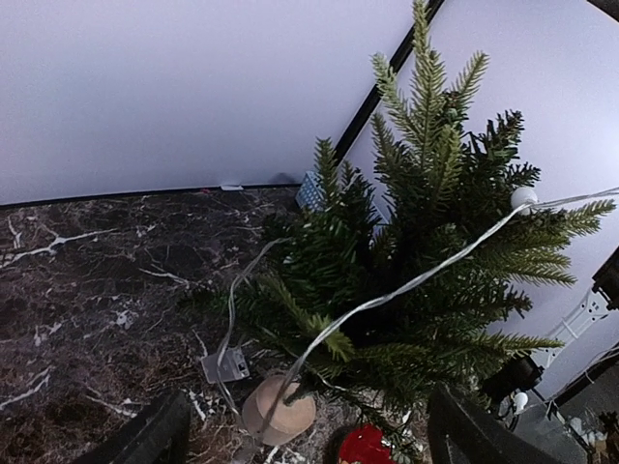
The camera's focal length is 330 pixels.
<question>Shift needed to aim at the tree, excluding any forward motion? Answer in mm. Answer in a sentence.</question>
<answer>In its own frame, the gripper should go toward the tree by 83 mm to the right and 44 mm up.</answer>
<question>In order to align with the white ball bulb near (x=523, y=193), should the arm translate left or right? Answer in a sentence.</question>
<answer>Compared with the jaws, the white ball bulb near (x=523, y=193) is off to the right.</answer>
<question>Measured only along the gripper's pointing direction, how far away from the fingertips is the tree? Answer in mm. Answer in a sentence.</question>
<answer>Along the gripper's pointing direction, the tree lies ahead of the fingertips by 113 mm.</answer>
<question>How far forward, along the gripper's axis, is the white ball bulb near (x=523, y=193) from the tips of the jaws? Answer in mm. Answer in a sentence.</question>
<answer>In the gripper's forward direction, the gap from the tips to the white ball bulb near (x=523, y=193) measures 88 mm.</answer>
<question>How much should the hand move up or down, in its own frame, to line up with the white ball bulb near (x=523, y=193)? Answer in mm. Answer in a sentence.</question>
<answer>In the wrist view, the vertical jog that puts the tool tip in line with the white ball bulb near (x=523, y=193) is 44 mm up.</answer>
